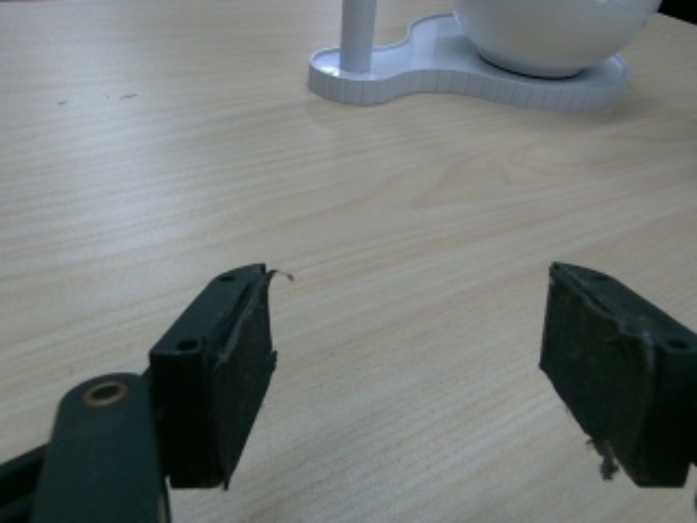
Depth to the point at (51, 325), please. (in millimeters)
approx. 149 millimeters
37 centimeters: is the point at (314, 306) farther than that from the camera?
no
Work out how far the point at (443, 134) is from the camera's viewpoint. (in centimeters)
approx. 27.1 centimeters
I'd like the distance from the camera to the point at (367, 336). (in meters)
approx. 0.156 meters
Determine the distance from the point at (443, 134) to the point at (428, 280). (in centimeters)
approx. 12.5 centimeters
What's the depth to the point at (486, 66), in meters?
approx. 0.319 meters
